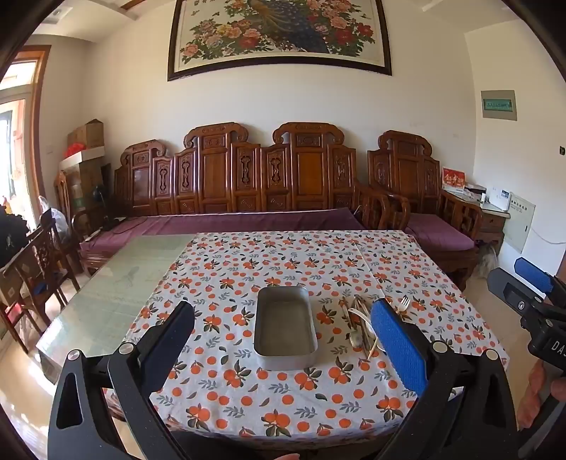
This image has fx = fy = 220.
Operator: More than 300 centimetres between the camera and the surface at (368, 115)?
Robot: No.
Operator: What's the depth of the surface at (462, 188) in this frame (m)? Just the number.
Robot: 1.430
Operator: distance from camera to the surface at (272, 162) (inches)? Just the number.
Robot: 59.7
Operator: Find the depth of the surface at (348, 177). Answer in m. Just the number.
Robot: 1.520
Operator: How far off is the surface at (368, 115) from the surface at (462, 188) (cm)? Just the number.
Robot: 109.1
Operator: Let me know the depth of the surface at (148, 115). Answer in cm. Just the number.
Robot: 138.8
